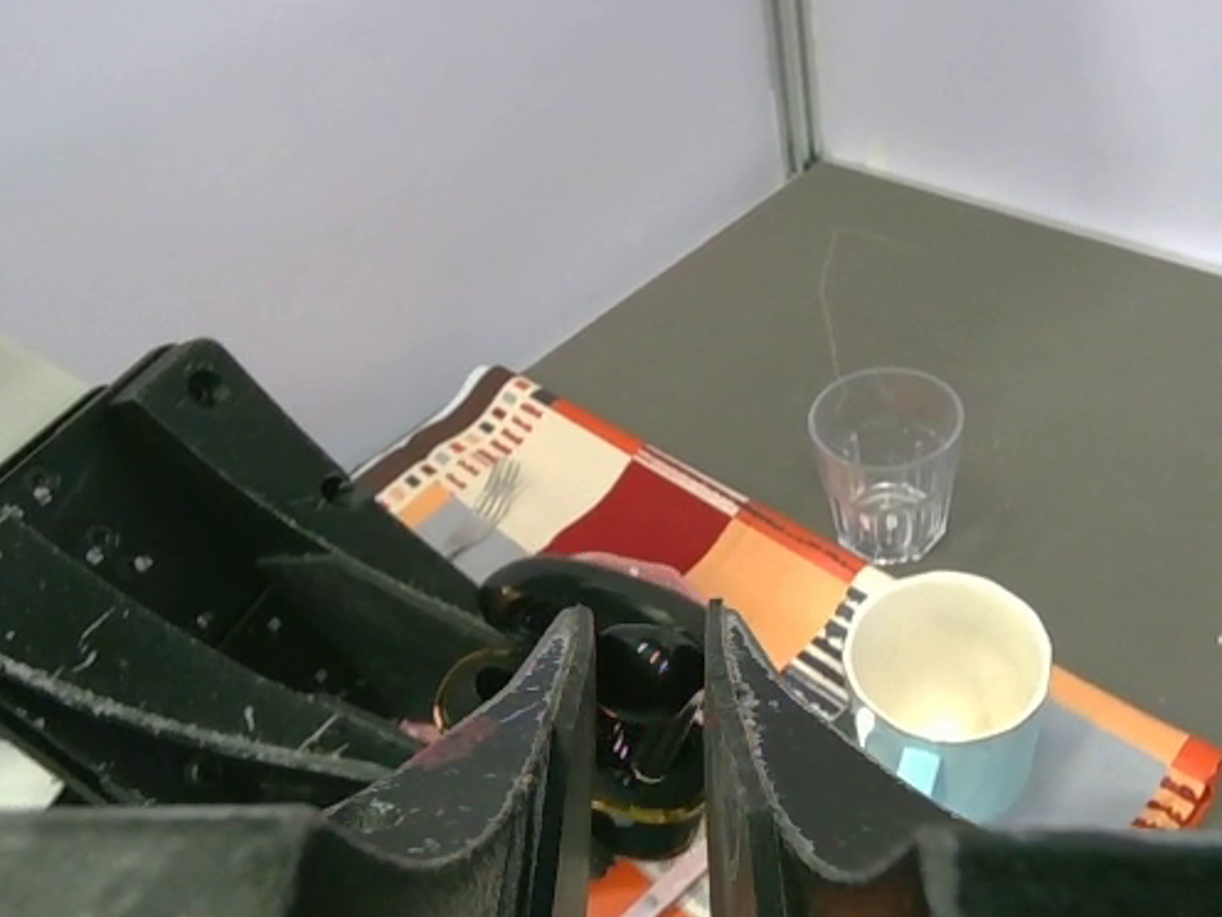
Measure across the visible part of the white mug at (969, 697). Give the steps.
Actual span ≈ 7.7 cm
Opposite edges: (846, 670), (1041, 713)
Span in pixels = √((1041 - 846)² + (713 - 670)²) = 200 px
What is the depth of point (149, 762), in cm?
17.3
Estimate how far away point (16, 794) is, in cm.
36.1
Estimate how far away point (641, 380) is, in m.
0.736
